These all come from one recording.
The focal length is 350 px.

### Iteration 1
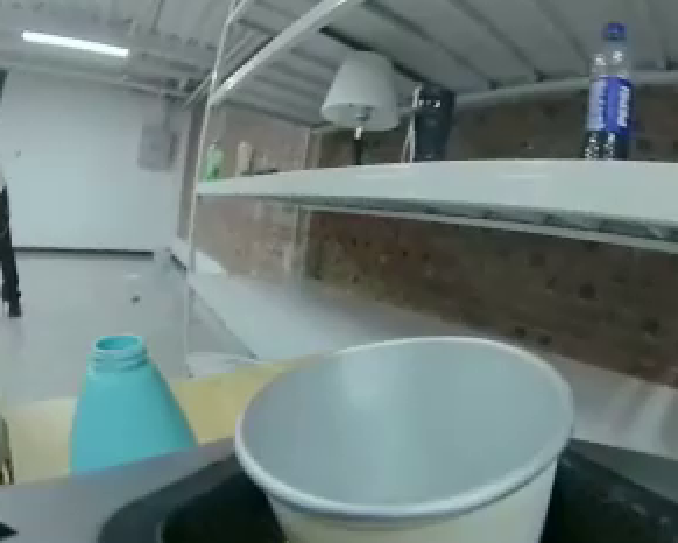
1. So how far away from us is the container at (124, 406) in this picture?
14.4 centimetres
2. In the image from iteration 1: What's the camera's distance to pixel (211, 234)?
391.1 centimetres
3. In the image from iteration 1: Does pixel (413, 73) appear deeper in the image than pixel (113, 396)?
yep

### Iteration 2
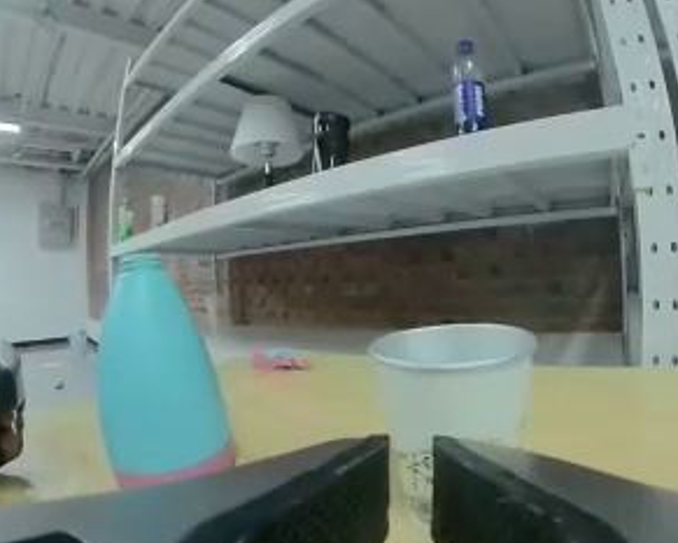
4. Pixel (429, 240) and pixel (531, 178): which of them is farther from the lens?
pixel (429, 240)
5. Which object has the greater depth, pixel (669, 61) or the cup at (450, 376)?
pixel (669, 61)
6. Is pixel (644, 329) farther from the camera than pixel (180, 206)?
nope
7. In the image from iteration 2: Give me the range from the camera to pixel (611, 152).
29.3 centimetres
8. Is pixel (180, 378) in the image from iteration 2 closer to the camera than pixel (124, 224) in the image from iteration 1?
yep
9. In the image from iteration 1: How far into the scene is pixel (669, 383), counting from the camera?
59.6 centimetres
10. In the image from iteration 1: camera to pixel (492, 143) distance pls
103.9 centimetres
